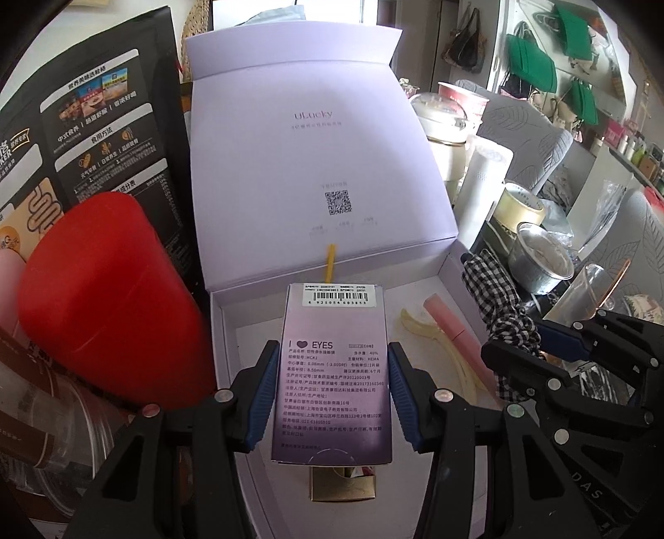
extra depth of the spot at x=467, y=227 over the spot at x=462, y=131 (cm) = 4.9
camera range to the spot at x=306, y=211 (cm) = 18.5
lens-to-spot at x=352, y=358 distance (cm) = 10.9
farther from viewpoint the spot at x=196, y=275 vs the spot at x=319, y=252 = spot at x=196, y=275
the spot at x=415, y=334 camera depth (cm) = 21.3
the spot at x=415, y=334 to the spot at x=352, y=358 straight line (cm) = 12.3
